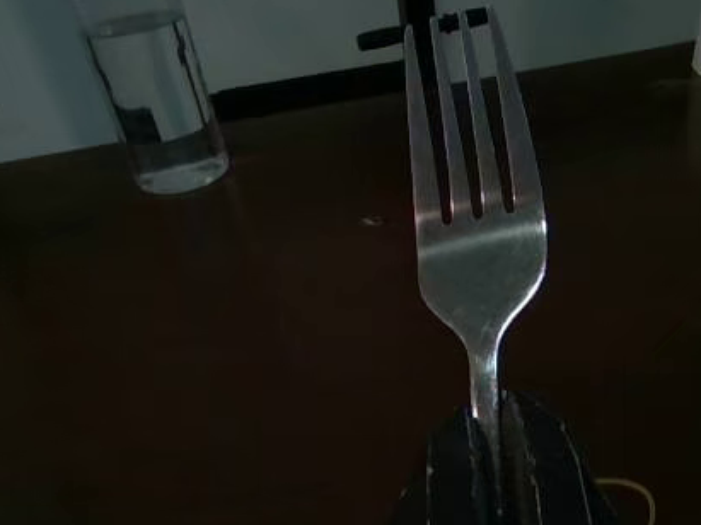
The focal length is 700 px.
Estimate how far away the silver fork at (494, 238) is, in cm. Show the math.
Physical size ≈ 2.2 cm
Endpoints: (416, 243), (545, 235)
Size in pixels = √((545 - 416)² + (243 - 235)²) = 129 px
Depth = focal length × physical size / size in pixels = 700 × 2.2 / 129 = 11.9 cm
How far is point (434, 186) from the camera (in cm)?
12.7
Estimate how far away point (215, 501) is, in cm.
26.9
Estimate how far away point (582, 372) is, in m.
0.315
